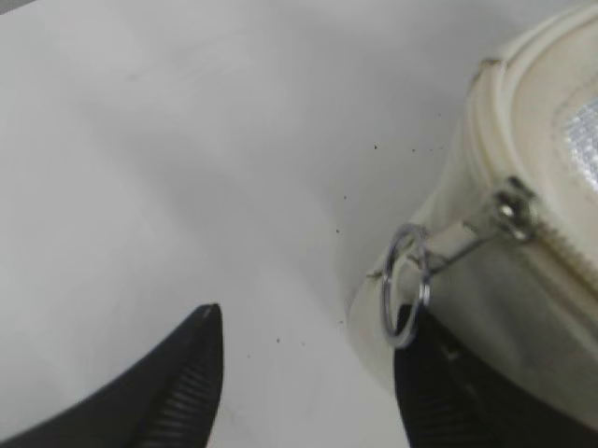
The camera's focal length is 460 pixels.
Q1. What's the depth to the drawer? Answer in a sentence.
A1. I can't see the drawer here.

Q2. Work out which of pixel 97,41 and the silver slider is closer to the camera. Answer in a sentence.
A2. The silver slider is the nearer one.

